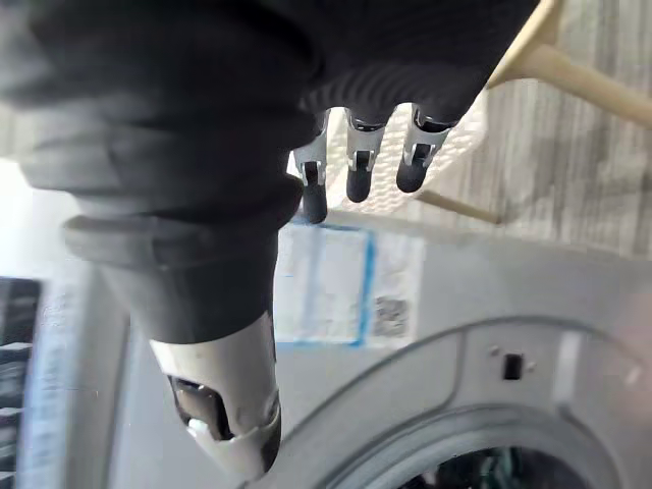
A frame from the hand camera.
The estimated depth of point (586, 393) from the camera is 24 centimetres.
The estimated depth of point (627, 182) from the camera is 58 centimetres.
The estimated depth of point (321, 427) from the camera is 19 centimetres.
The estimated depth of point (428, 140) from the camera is 14 centimetres.
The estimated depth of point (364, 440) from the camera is 20 centimetres.
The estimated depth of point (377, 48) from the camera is 6 centimetres.
